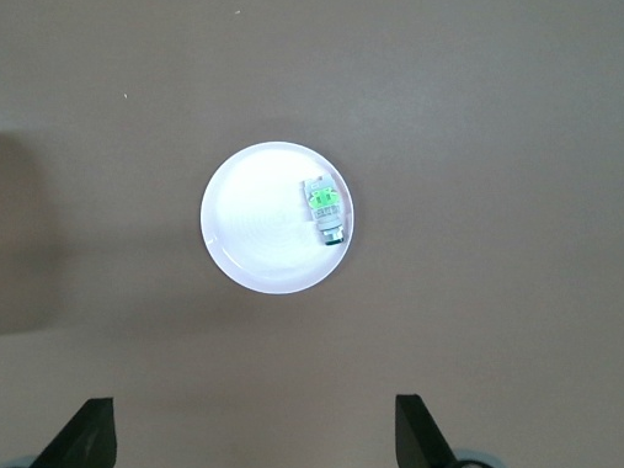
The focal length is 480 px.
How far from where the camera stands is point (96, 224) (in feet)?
1.92

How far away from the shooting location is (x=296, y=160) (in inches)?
22.50

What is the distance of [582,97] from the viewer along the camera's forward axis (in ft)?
1.89

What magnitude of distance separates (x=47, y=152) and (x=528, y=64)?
0.59 metres

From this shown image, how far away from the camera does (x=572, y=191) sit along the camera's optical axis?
0.59 m

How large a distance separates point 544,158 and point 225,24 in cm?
41.4

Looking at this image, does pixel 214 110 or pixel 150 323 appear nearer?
pixel 214 110

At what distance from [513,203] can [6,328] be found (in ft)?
2.18

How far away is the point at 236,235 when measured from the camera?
0.58 m

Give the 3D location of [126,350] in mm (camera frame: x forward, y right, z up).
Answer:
(609, -243, -152)

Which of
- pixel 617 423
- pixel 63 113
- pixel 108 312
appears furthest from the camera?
pixel 617 423

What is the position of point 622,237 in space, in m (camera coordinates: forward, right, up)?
(0.603, 0.381, -0.004)

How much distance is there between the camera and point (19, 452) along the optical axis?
62.6cm

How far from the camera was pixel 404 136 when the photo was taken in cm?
57.8

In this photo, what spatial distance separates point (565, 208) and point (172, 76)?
503 mm

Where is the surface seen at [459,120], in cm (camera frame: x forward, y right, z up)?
(57.7, 17.6, 13.6)

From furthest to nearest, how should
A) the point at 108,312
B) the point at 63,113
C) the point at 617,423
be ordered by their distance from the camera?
the point at 617,423
the point at 108,312
the point at 63,113

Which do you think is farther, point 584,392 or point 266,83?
point 584,392

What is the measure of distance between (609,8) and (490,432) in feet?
1.77

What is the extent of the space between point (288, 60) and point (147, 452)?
0.54m

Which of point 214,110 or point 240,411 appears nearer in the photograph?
point 214,110

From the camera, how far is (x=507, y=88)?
1.879 ft

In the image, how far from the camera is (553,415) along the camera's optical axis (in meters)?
0.64
